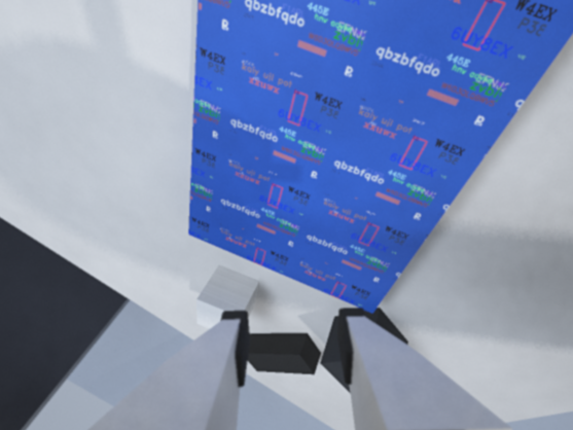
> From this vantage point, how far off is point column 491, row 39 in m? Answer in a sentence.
Along the camera's viewing axis, point column 491, row 39 is 0.131 metres out.
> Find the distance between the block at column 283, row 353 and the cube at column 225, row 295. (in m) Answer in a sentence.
The block at column 283, row 353 and the cube at column 225, row 295 sit about 0.076 metres from each other.
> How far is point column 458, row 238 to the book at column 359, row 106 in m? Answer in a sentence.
In the real scene, point column 458, row 238 and the book at column 359, row 106 are separated by 0.097 metres, point to point.
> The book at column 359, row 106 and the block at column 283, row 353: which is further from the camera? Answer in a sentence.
Between the book at column 359, row 106 and the block at column 283, row 353, the object deeper in the scene is the block.
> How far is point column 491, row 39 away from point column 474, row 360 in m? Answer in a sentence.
Point column 474, row 360 lies at a distance from point column 491, row 39 of about 0.223 metres.
